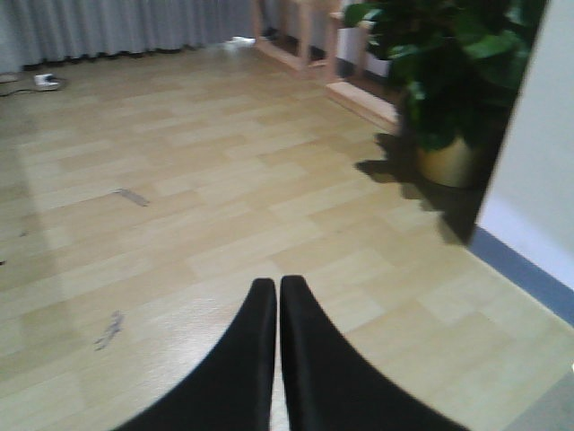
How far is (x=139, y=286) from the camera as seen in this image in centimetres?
129.5

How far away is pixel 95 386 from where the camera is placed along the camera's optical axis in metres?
1.040

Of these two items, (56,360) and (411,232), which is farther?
(411,232)

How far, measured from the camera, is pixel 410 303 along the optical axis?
126.7cm

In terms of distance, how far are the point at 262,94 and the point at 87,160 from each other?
42.58 inches

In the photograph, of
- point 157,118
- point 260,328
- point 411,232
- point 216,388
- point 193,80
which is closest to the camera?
point 216,388

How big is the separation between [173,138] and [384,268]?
1180mm

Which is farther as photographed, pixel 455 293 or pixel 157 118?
pixel 157 118

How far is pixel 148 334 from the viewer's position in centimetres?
115.5

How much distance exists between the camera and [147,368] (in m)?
1.077

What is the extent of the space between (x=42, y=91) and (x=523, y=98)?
2.379 meters

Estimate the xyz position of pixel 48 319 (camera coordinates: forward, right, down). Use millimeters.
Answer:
(1193, -608, 326)

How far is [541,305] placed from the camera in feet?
4.153

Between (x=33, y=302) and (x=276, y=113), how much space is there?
148.5cm

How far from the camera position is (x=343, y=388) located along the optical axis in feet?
0.267

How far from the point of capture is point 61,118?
2.213 m

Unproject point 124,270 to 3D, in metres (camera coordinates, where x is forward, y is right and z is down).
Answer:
(1.348, -0.462, 0.223)

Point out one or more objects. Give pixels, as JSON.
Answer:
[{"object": "potted plant", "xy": [447, 107]}, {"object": "grey curtain", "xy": [116, 26]}]
